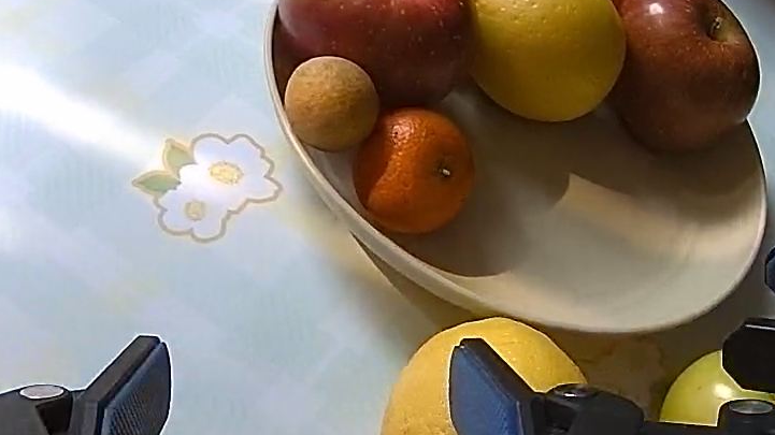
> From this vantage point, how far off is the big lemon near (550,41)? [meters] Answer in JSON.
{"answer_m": 0.264}
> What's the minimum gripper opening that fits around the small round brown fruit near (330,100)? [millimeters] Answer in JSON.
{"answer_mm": 27}
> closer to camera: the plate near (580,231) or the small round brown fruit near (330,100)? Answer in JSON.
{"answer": "small round brown fruit"}
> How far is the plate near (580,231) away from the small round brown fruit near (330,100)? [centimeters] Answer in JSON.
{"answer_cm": 11.0}
